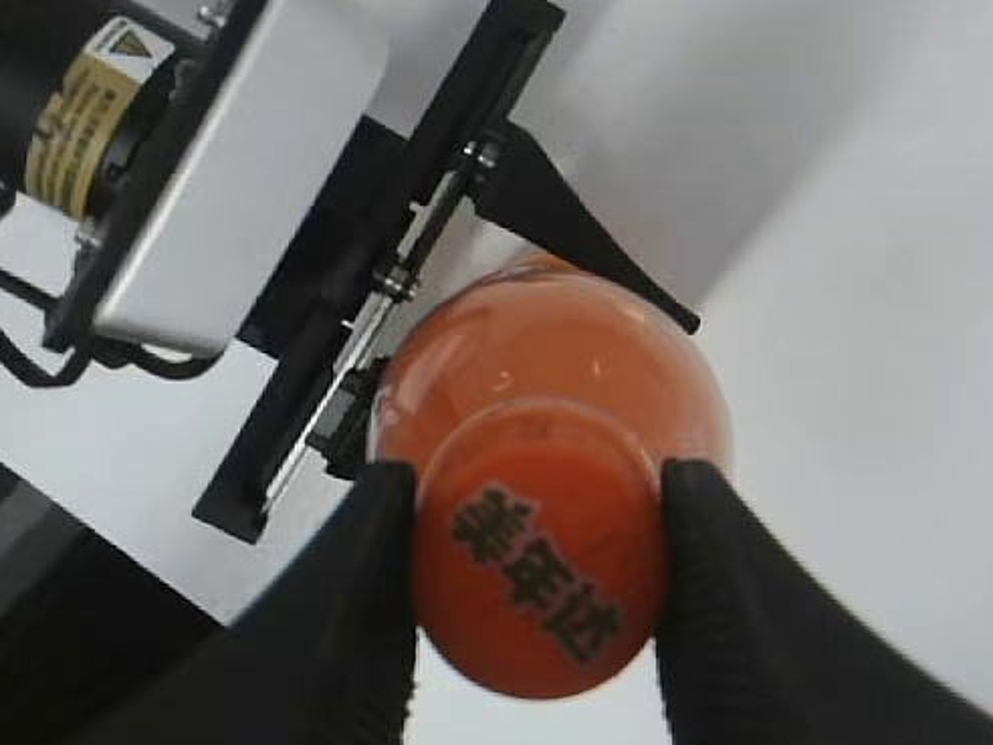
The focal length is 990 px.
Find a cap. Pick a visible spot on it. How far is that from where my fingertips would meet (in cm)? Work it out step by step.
Where the fingertips would meet: pixel (542, 537), depth ≈ 12.1 cm
Cap: pixel (543, 540), depth ≈ 10.6 cm
Forward = object depth - fingertip depth = 10.6 - 12.1 = -1.5 cm
Right of the fingertips ≈ 0.0 cm
Down from the fingertips ≈ -0.3 cm
Distance = √(forward² + right² + down²) = √((-1.5)² + 0.0² + (-0.3)²) = 1.5 cm
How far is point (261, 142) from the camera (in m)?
0.169
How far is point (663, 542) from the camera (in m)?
0.108
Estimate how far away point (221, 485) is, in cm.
26.1
